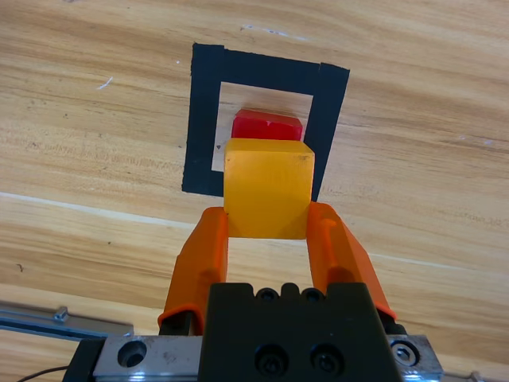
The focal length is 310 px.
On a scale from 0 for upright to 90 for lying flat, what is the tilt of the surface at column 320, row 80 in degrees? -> About 89°
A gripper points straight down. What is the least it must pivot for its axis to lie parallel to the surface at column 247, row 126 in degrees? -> About 86°
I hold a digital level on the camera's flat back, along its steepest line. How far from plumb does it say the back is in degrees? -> About 70°
